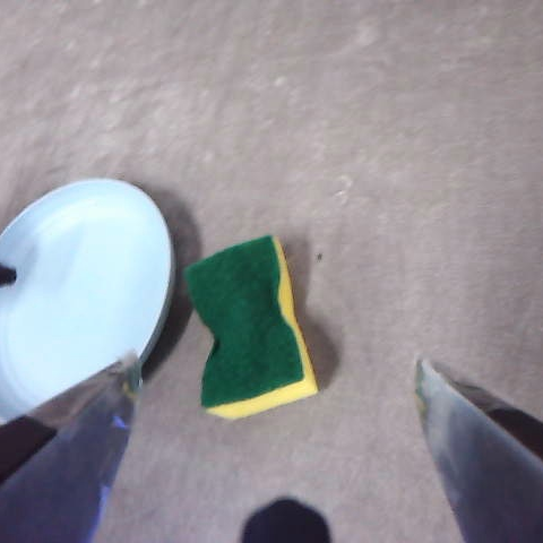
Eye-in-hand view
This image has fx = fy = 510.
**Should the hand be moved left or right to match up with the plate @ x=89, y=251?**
Left, as far as I can tell.

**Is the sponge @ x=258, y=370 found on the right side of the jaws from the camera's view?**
Nope.

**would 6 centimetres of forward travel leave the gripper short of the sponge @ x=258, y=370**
Yep.

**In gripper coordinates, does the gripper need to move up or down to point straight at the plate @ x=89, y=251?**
To aim directly at the plate @ x=89, y=251, the end effector must shift, in its own frame, down.

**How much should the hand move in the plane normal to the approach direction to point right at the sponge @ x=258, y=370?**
The gripper should go 0.4 inches left and 3.4 inches down.

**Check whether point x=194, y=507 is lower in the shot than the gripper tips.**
Yep.

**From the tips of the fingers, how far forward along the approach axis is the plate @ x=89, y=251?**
11.8 inches from the fingertips.

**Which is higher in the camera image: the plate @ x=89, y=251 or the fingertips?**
The plate @ x=89, y=251 is higher in the camera image.

